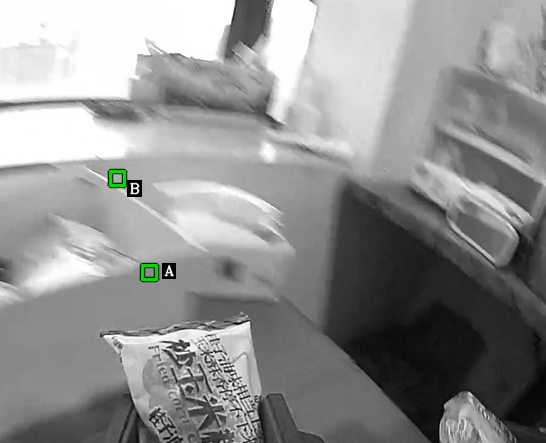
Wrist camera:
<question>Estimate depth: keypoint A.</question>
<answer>23.8 cm</answer>
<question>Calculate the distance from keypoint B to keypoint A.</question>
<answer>25.0 cm</answer>
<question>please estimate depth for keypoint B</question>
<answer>44.0 cm</answer>
